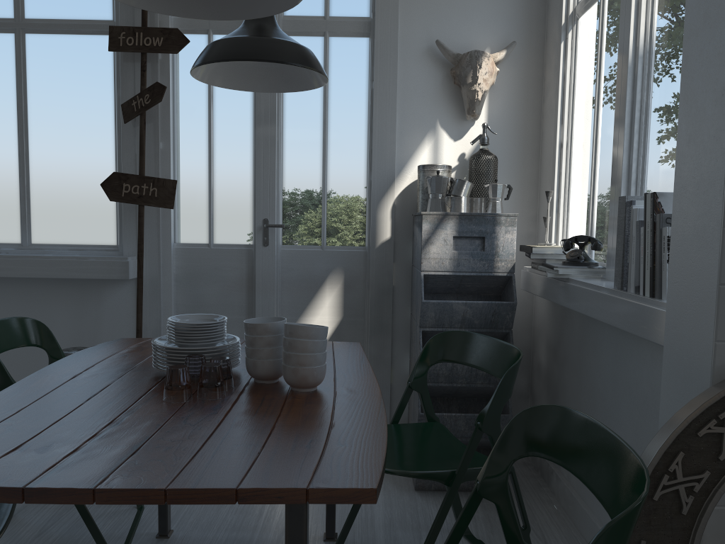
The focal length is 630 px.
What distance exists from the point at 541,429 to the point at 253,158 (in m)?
2.81

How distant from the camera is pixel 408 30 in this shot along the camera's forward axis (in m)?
3.84

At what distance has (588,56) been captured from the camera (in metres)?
3.29

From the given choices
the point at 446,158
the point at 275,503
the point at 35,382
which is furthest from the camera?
the point at 446,158

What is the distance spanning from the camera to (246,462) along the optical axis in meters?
1.37

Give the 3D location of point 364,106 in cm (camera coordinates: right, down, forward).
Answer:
(1, -111, 394)

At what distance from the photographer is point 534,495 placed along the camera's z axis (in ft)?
11.2

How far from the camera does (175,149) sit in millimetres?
3965

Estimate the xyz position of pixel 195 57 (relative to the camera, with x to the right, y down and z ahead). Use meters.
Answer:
(-1.04, -1.41, 3.91)

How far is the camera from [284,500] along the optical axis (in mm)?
1232

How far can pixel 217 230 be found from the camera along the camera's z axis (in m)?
4.01

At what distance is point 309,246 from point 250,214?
16.6 inches

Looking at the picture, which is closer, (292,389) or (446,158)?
(292,389)

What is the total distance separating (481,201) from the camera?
3591mm

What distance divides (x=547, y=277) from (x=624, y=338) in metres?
0.61

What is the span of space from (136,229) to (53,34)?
4.30 ft

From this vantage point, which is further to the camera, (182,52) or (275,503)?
(182,52)

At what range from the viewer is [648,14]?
254 centimetres

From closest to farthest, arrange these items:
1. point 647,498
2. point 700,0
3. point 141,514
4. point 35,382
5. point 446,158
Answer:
1. point 647,498
2. point 700,0
3. point 35,382
4. point 141,514
5. point 446,158

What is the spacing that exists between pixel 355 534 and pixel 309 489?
1.88m

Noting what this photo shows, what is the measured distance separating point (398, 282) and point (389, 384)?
657mm

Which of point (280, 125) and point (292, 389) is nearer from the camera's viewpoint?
point (292, 389)

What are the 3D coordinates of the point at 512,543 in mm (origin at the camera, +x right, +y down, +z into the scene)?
(410, 712, 1718)
